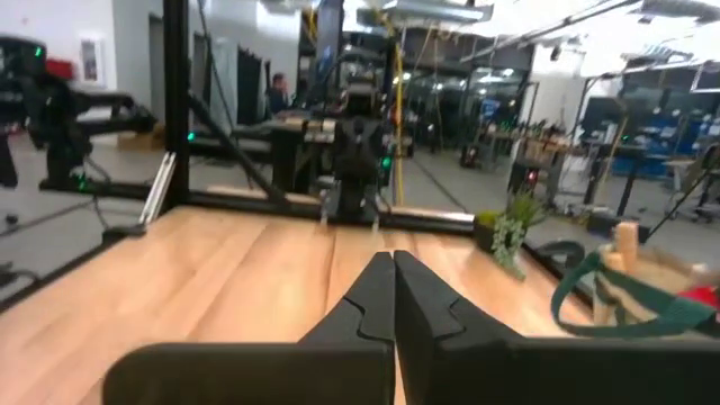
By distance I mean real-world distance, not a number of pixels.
direct distance pixel (x=639, y=70)–pixel (x=270, y=52) ... 538 centimetres.
more distant: pixel (x=368, y=149) or pixel (x=516, y=124) ... Pixel (x=516, y=124).
nearest pick (pixel (x=167, y=129), pixel (x=579, y=231)) ... Pixel (x=167, y=129).
estimated depth of pixel (x=270, y=52) ... 574 centimetres.
